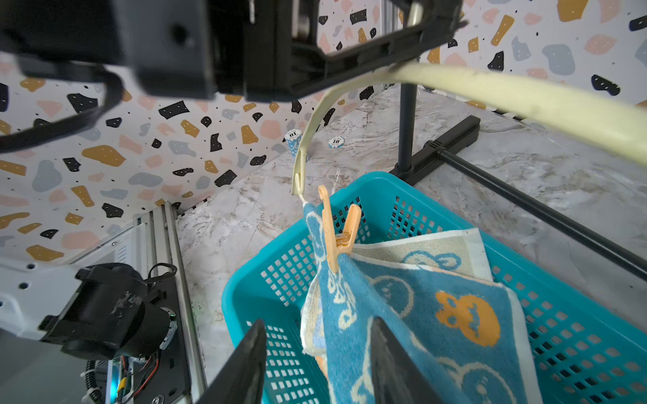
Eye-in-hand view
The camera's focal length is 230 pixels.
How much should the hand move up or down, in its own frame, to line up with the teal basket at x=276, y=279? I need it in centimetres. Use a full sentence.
The TCP, moving up or down in the gripper frame to center on the teal basket at x=276, y=279, needs to go 13.3 centimetres down.
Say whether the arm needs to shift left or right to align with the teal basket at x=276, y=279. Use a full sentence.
With the gripper as reference, the teal basket at x=276, y=279 sits to the left.
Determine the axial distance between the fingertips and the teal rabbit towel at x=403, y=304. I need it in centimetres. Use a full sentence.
The approach-axis offset between the TCP and the teal rabbit towel at x=403, y=304 is 8.8 centimetres.
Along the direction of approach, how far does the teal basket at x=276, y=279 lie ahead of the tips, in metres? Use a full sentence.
The gripper's remaining advance to be level with the teal basket at x=276, y=279 is 0.161 metres.
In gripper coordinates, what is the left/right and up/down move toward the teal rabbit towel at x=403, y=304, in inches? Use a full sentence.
The sideways and vertical offset from the gripper's axis to the teal rabbit towel at x=403, y=304 is 3.1 inches right and 3.5 inches down.
